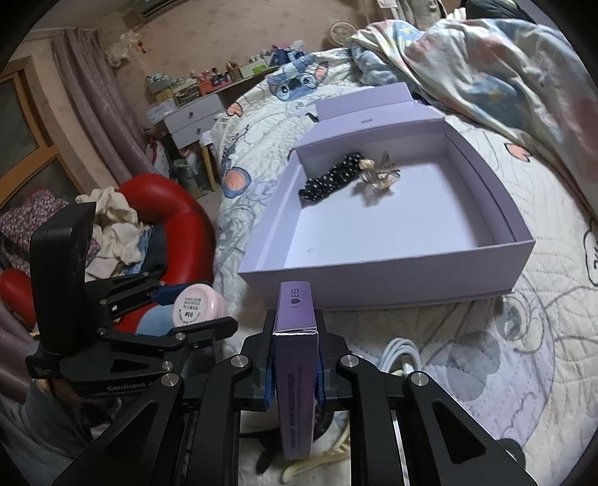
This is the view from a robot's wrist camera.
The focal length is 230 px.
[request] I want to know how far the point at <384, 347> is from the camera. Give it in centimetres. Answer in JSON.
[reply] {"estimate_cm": 15.4}
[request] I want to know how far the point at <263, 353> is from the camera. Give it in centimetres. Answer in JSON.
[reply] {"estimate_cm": 8.4}
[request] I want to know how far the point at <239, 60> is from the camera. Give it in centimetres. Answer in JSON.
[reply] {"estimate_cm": 128.5}
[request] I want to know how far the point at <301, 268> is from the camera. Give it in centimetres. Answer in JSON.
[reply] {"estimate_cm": 15.4}
